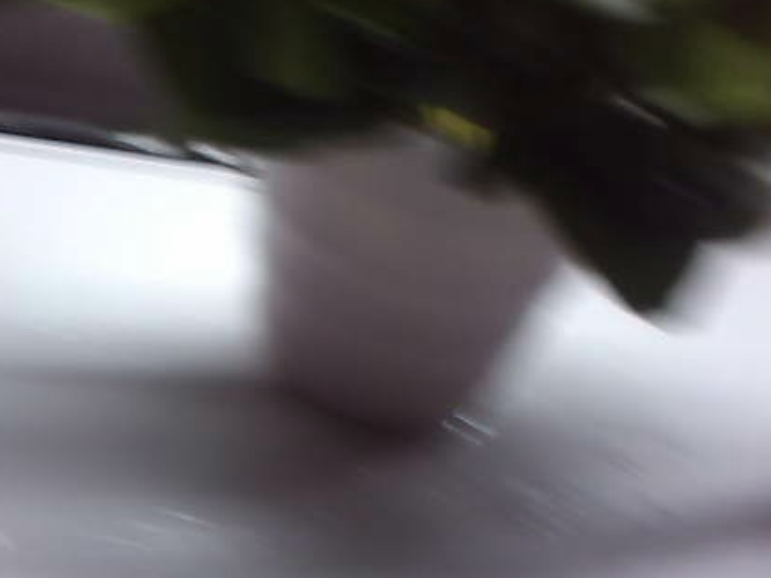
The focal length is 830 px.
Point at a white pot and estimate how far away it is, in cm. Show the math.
Pixel: (404, 276)
Edge pixels: (267, 193), (495, 353)
Size in pixels = √((495 − 267)² + (353 − 193)²) = 279 px
Actual size ≈ 10.9 cm
Distance from the camera = focal length × actual size ÷ size in pixels = 830 × 10.9 ÷ 279 = 32.4 cm
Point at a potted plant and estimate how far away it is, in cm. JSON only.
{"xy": [598, 47], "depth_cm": 18.0}
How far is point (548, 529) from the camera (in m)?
0.320
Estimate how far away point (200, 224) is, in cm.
45.3
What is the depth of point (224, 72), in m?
0.199
